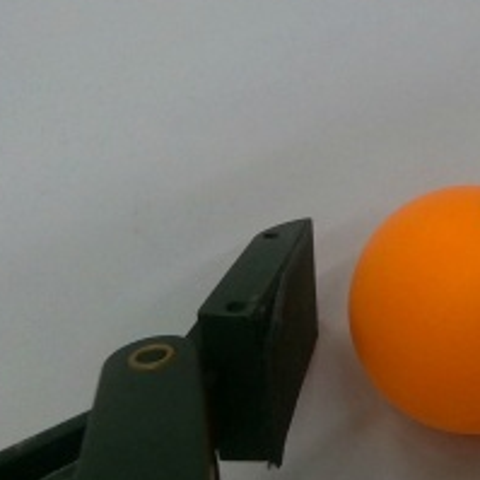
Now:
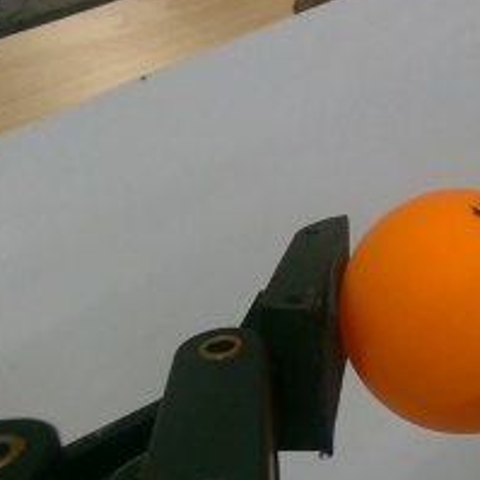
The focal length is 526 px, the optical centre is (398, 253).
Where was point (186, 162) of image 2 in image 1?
[32, 77]
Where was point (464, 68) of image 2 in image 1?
out of view
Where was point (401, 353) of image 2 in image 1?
moved
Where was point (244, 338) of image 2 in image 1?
on the gripper
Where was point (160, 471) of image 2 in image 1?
on the gripper
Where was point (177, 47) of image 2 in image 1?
out of view
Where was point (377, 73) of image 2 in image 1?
out of view
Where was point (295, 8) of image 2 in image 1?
out of view
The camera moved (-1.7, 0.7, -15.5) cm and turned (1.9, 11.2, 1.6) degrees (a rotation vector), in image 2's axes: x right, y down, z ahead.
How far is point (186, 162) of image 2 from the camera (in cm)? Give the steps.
Match in image 1: (32, 77)
Lens distortion: small
Corrected for the turn = (32, 77) rotated by (-1.9, -11.2, -1.6) degrees = (-147, 80)
Parallax in x = -147 − 186 = -333 px
Pixels from centre = -147 − 398 = -545 px
Depth = (focal length × move right − pixels from centre × move ahead) / parallax = (526 × (-1.7) − (-545) × (-15.5)) / (-333) = (-894.2 − 8447.5) / (-333) = -9341.7 / (-333) = 28.1 cm
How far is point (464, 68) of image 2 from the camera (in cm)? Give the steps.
Match in image 1: out of view, so can't triangulate
Depth ≈ 34.8 cm
